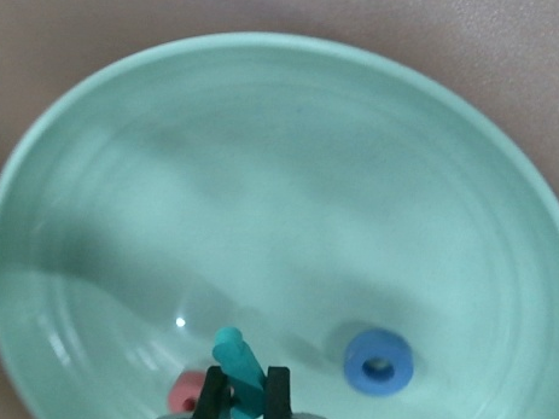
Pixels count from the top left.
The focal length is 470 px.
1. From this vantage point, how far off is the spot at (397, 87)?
The camera is separated from the spot at (397, 87) by 12.1 centimeters.
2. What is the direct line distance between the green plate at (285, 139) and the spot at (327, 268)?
The segment joining the green plate at (285, 139) and the spot at (327, 268) has a length of 4.8 centimeters.
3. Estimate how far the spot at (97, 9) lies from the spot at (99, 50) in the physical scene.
Measured point to point, the spot at (99, 50) and the spot at (97, 9) are 1.2 centimeters apart.
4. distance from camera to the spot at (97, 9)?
The distance from the camera to the spot at (97, 9) is 14.8 centimeters.
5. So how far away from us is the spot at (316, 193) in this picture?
Along the camera's viewing axis, the spot at (316, 193) is 15.3 centimeters out.
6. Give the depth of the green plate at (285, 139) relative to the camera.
Measured from the camera, the green plate at (285, 139) is 14.7 centimeters away.
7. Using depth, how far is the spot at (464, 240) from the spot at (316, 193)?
Measured in 3D, the distance from the spot at (464, 240) to the spot at (316, 193) is 5.0 centimeters.
